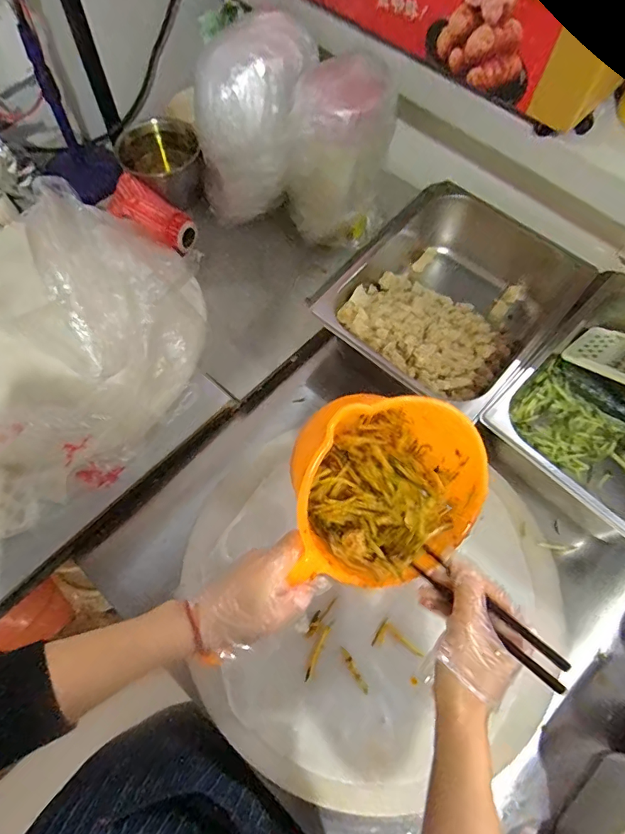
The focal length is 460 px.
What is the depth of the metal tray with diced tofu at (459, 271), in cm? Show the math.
Edges: (509, 217), (383, 373)
True size ≈ 29.8 cm
Size in the image = √((509 − 383)² + (373 − 217)²) = 201 px
Depth = focal length × true size ÷ size in the image = 460 × 29.8 ÷ 201 = 68.2 cm
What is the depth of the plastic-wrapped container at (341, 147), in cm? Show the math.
Edges: (351, 52), (334, 241)
True size ≈ 26.5 cm
Size in the image = √((351 − 334)² + (241 − 52)²) = 190 px
Depth = focal length × true size ÷ size in the image = 460 × 26.5 ÷ 190 = 64.2 cm
